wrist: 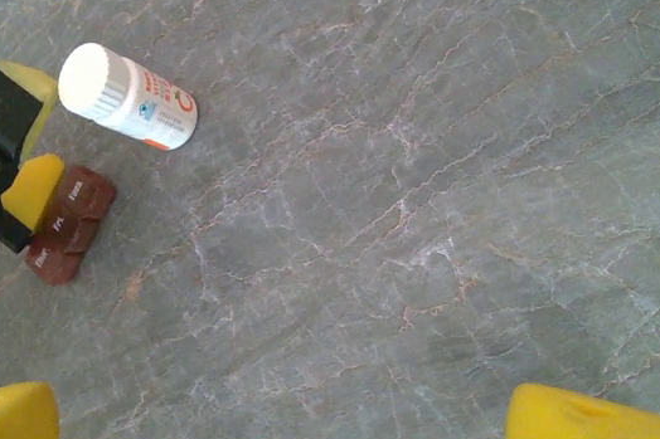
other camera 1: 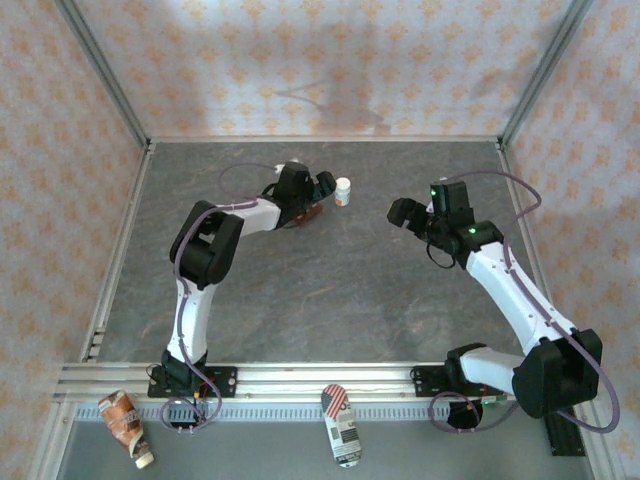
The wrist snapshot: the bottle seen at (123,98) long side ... 9.0cm
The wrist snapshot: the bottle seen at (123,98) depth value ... 28.4cm
